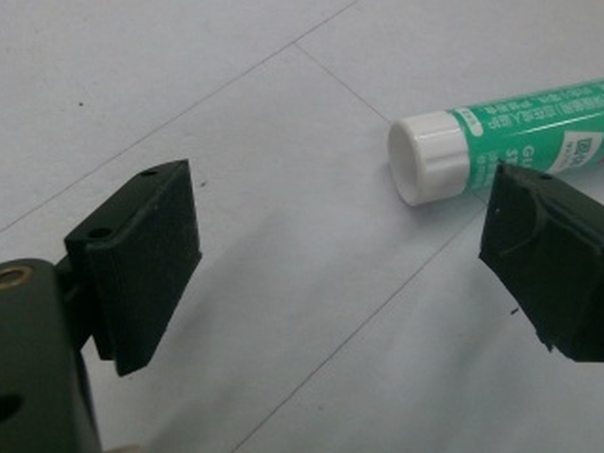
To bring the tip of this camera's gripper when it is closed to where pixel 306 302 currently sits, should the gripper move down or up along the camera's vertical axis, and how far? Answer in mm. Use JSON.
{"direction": "down", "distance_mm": 26}

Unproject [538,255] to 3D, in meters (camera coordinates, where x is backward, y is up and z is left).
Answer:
(-0.080, -0.006, -0.047)

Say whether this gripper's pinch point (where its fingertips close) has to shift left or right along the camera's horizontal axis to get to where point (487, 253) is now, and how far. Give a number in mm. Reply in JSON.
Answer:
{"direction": "right", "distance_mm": 38}

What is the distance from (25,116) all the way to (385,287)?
13.4 cm

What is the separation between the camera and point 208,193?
0.13m

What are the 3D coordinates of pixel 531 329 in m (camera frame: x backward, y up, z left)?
(-0.111, -0.029, -0.064)

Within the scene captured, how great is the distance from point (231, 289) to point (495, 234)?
0.07m

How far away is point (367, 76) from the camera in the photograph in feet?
0.49

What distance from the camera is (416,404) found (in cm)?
10.4

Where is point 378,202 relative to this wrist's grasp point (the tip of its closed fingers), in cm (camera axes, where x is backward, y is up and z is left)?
(-2.0, 0.3, -1.6)

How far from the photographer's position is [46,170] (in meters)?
0.13

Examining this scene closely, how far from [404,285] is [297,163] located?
52 millimetres

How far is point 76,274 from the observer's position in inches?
2.82

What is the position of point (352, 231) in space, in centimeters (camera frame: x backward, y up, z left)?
(-12.3, -0.1, -1.5)

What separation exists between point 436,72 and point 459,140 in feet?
0.18

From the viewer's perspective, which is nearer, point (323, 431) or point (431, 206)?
point (323, 431)

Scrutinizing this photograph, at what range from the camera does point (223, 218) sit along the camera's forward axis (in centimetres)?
12.6

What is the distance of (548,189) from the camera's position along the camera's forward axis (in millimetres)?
81

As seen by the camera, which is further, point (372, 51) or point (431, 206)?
point (372, 51)

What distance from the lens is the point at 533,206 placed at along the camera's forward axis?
80 millimetres

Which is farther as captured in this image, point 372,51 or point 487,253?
point 372,51

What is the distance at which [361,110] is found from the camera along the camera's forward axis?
0.466 feet

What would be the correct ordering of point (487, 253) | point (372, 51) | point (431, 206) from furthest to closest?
point (372, 51) → point (431, 206) → point (487, 253)

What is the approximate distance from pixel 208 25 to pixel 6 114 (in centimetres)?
7.9

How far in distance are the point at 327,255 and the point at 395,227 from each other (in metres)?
0.02

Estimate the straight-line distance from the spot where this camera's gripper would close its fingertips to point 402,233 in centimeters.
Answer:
2.8

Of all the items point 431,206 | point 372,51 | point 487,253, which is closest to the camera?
point 487,253
